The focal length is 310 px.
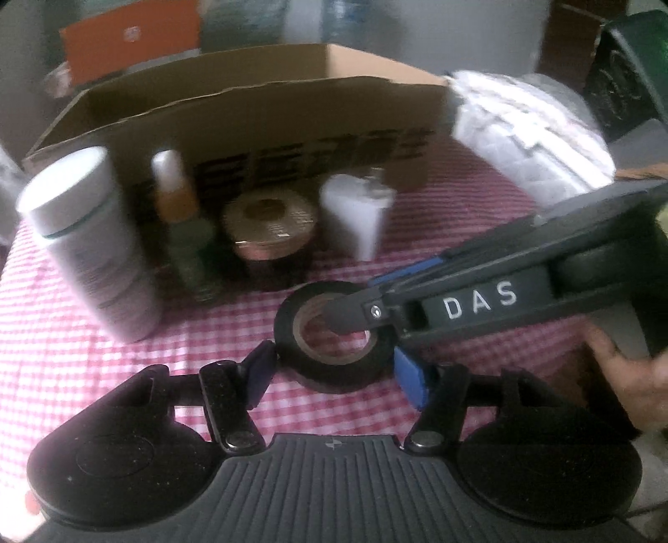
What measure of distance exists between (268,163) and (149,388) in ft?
0.489

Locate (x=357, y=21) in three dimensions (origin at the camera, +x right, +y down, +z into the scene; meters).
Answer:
(0.105, -1.252, 1.176)

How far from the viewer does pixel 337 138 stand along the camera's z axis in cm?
19.6

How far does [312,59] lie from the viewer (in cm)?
32.5

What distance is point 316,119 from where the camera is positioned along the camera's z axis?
177mm

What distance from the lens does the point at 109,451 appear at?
0.044 m

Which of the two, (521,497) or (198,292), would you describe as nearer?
(521,497)

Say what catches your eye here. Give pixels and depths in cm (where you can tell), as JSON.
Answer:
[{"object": "cardboard box", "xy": [259, 125], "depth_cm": 16.2}, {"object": "desk", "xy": [459, 202], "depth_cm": 28.2}, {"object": "black tape roll", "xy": [334, 353]}]

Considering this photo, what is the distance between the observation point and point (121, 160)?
0.420ft

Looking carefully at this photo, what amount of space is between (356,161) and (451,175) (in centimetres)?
14.9

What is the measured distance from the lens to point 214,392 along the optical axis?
0.083 m

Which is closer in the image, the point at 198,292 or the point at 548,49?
the point at 198,292

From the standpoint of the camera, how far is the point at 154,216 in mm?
164

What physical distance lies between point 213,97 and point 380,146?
0.128m

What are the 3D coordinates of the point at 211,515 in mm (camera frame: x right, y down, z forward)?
(-20, 38, 35)

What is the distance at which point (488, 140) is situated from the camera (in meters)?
0.602

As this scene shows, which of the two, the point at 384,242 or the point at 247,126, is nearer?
the point at 247,126

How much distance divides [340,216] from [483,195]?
0.191 meters
